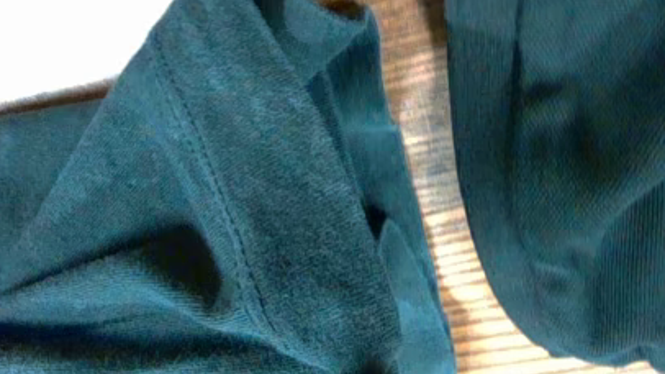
measured depth of point column 521, row 268 = 12.8 cm.
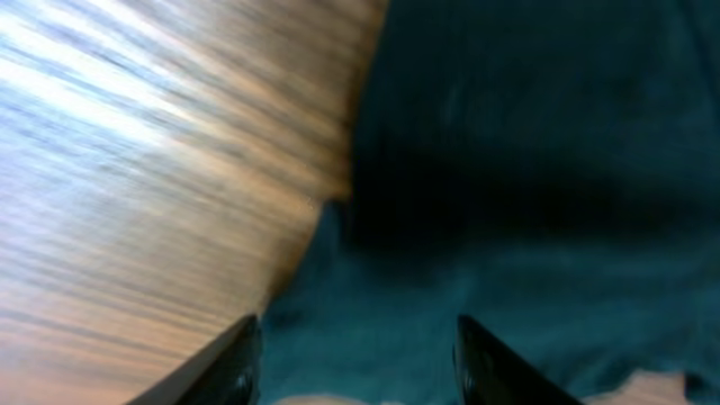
measured depth of point column 380, row 303 = 10.7 cm.
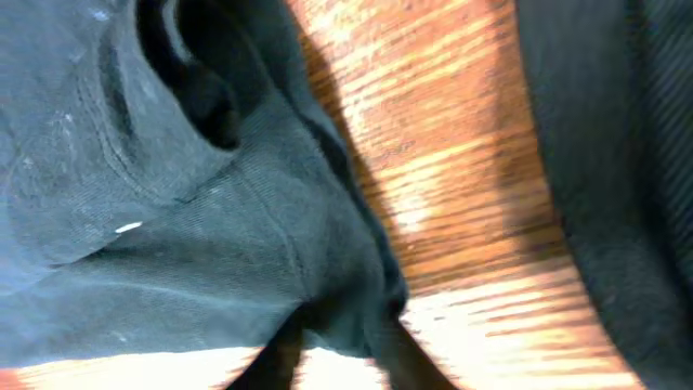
measured depth of point column 603, row 264 = 6.1 cm.
